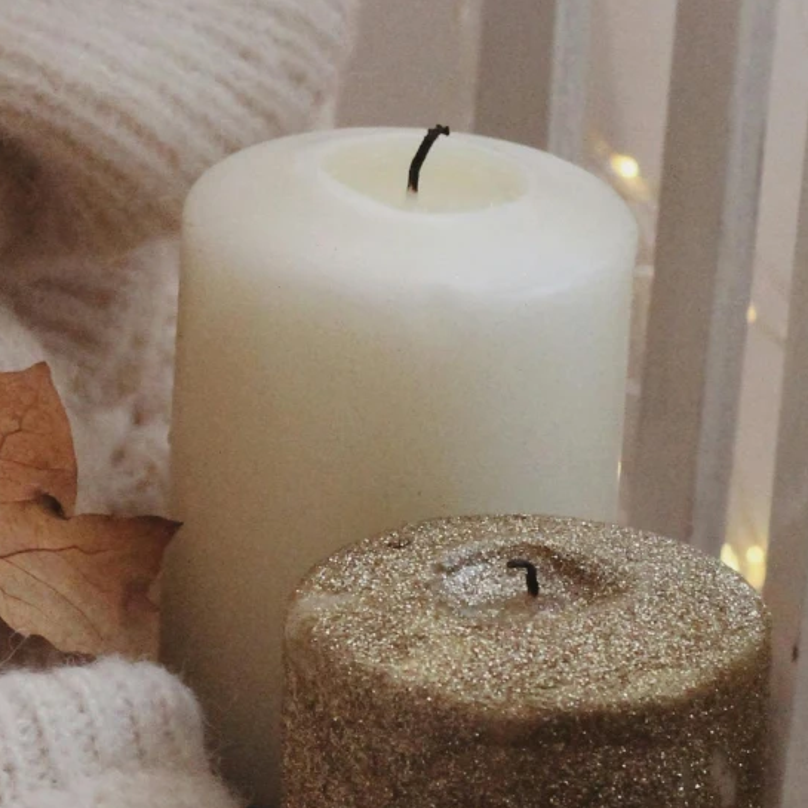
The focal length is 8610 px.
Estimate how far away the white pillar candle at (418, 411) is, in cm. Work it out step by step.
Endpoints: (317, 129), (270, 807)
Physical size ≈ 10.3 cm
Size in pixels = sqrt((317 - 270)^2 + (807 - 129)^2) = 680 px
Depth = focal length * physical size / size in pixels = 8610 * 10.3 / 680 = 130.4 cm
